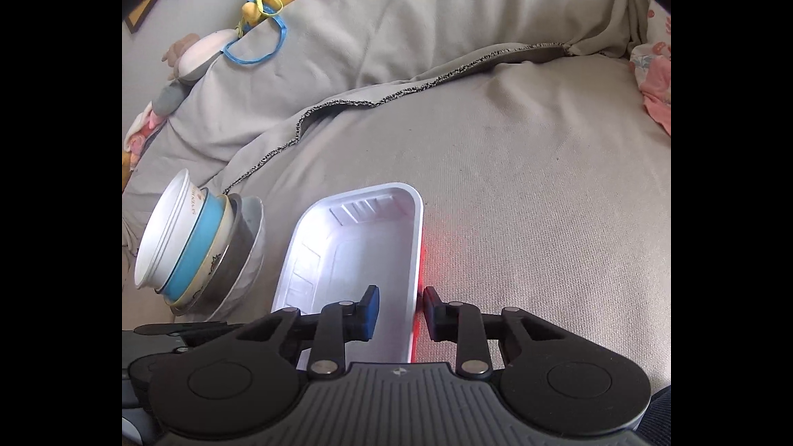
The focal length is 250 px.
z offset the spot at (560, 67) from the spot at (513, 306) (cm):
15.1
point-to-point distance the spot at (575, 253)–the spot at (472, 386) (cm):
14.3
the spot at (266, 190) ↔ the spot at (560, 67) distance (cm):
52.9
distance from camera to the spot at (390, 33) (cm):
37.4
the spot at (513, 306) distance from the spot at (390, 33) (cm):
48.1
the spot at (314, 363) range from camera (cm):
5.8
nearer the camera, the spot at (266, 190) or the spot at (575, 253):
spot at (575, 253)
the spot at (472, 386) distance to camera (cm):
5.0
